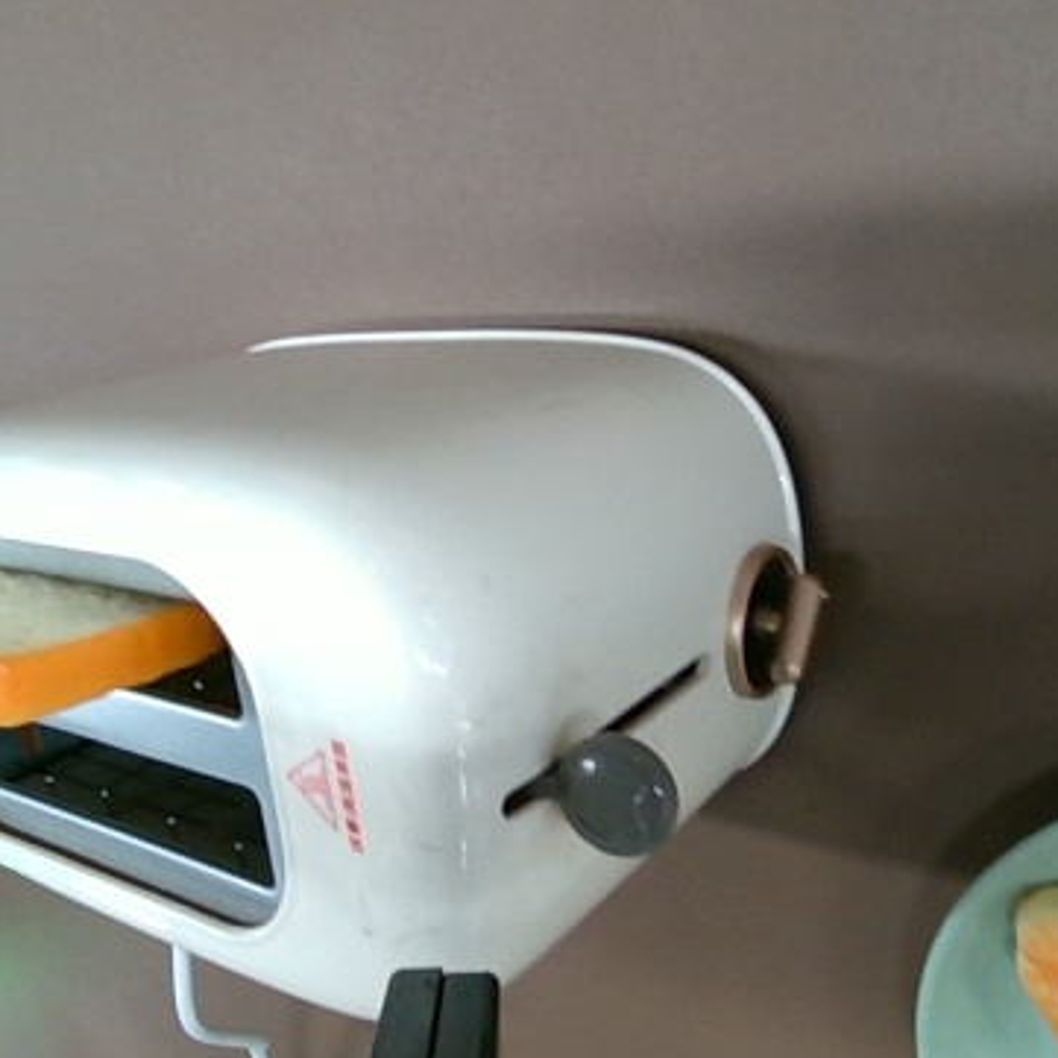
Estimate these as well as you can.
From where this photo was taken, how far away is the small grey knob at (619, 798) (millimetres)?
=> Depth: 203 millimetres.
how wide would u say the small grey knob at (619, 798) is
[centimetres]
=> About 2.1 centimetres, judging by the image.
